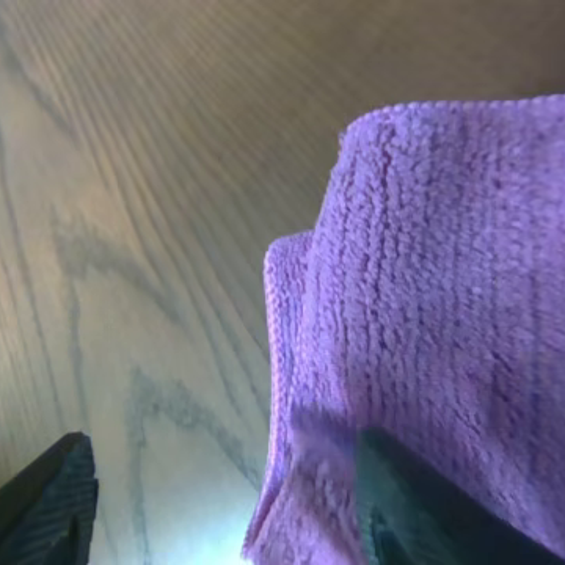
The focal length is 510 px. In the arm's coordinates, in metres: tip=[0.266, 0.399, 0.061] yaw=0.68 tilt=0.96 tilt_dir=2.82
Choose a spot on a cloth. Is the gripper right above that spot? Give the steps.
Cloth: pixel (495, 287)
Where the gripper would land: (297, 465)
Offset right in the picture ≈ 0.047 m
Offset up in the picture ≈ 0.036 m
Picture right, in the arm's axes = (cos(yaw), sin(yaw)) = (cos(0.68), sin(0.68)) = (0.778, 0.629)
Picture up, in the arm's axes = (-sin(yaw), cos(yaw)) = (-0.629, 0.778)
Move = offset right × picture right + offset up × picture up = 0.047 × (0.778, 0.629) + 0.036 × (-0.629, 0.778) = (0.014, 0.058) m
Target = tip + move = (0.266, 0.399) + (0.014, 0.058) = (0.280, 0.457) m
Length of the move = √(0.014² + 0.058²) = 0.060 m
Lined up (within 0.02 m)? 0.060 ≥ 0.02, so no
